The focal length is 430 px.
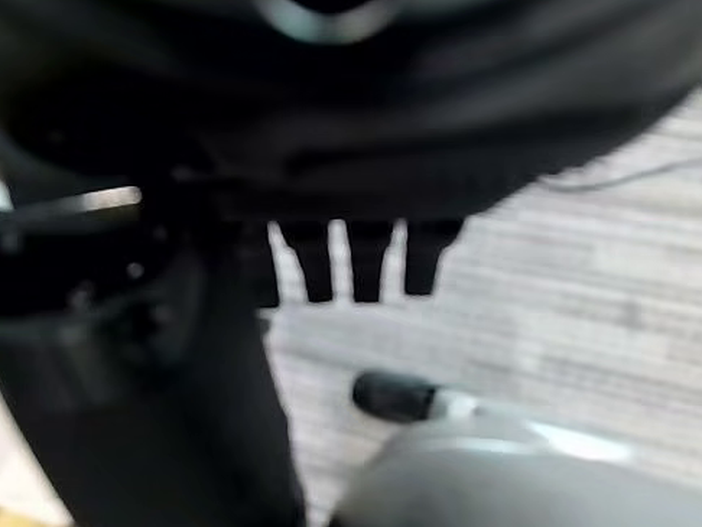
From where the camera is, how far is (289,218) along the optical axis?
7.1 centimetres

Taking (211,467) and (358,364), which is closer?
(211,467)

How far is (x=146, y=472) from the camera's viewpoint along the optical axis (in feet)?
0.238

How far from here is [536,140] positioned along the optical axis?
0.058m

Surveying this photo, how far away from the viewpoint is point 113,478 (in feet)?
0.236

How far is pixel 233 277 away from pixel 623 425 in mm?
574

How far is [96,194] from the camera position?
0.065 meters

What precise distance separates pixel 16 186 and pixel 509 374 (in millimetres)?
547

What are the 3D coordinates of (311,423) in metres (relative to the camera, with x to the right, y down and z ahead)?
(-0.053, 0.216, 0.573)

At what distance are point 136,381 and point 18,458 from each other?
0.366 meters

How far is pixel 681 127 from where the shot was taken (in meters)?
0.560

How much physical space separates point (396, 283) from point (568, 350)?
231mm

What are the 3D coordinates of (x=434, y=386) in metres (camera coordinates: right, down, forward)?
(0.104, 0.152, 0.526)

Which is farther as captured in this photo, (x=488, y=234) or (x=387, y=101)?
(x=488, y=234)

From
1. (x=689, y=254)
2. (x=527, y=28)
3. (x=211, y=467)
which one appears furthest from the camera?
(x=689, y=254)

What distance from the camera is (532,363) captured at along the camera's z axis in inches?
20.86

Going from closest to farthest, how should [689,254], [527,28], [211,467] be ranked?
1. [527,28]
2. [211,467]
3. [689,254]

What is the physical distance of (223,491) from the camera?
0.080 m

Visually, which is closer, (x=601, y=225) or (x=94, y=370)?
(x=94, y=370)

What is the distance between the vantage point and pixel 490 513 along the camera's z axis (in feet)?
0.322

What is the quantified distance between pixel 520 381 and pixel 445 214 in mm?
522

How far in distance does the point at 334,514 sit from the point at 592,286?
1.708 feet

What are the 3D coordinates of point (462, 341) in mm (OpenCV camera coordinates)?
(146, 100, 552)
